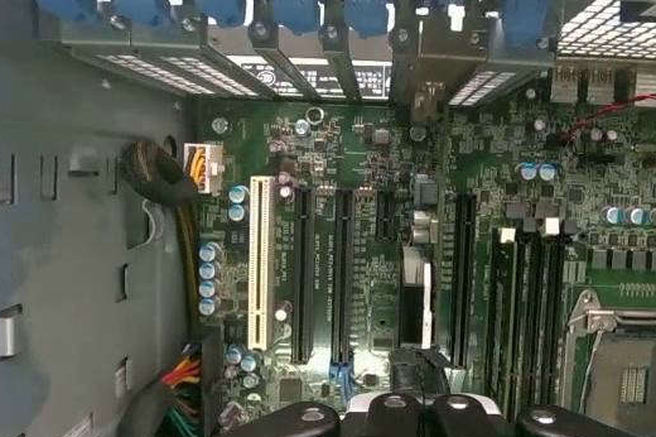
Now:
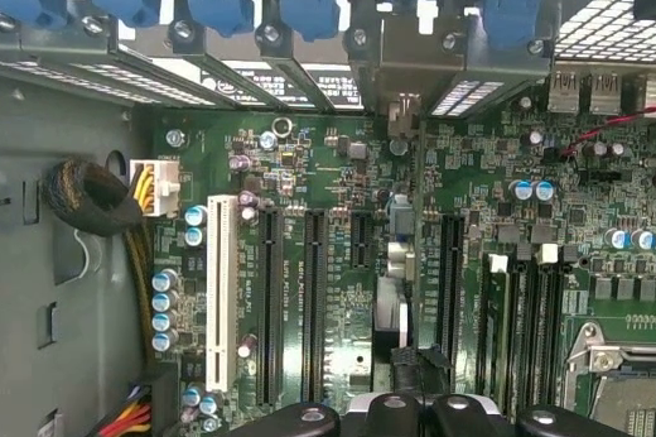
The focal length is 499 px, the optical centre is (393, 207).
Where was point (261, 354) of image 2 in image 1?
[296, 317]
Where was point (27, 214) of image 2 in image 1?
[109, 185]
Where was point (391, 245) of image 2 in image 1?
[416, 214]
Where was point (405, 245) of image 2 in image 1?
[429, 213]
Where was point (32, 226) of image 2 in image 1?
[112, 197]
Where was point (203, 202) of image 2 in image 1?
[245, 182]
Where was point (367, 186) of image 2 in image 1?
[390, 168]
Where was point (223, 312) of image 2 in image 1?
[264, 279]
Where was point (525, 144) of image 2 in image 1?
[530, 131]
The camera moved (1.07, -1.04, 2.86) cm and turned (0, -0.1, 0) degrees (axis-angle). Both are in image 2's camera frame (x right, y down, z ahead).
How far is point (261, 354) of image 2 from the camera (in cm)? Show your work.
In image 1: (296, 317)
Lens distortion: small
Without the rotation = (296, 317) rotated by (0, 0.1, 0) degrees = (297, 317)
Shift in y = 317 - 354 = -37 px
Pixels from centre = 317 - 207 = 110 px
Depth = (focal length × move down - pixels from centre × move ahead) / shift = (499 × (-1.04) - 110 × 2.86) / (-37) = (-518.96 - 314.6) / (-37) = -833.56 / (-37) = 22.5 cm
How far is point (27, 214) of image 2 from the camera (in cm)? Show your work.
In image 1: (109, 185)
Lens distortion: small
Without the rotation = (109, 185) rotated by (0, 0.1, 0) degrees = (110, 185)
Shift in x = 110 - 27 = 83 px
Pixels from centre = 110 - 393 = -283 px
Depth = (focal length × move right - pixels from centre × move ahead) / shift = (499 × 1.07 - (-283) × 2.86) / 83 = (533.93 - (-809.38)) / 83 = 1343.31 / 83 = 16.2 cm
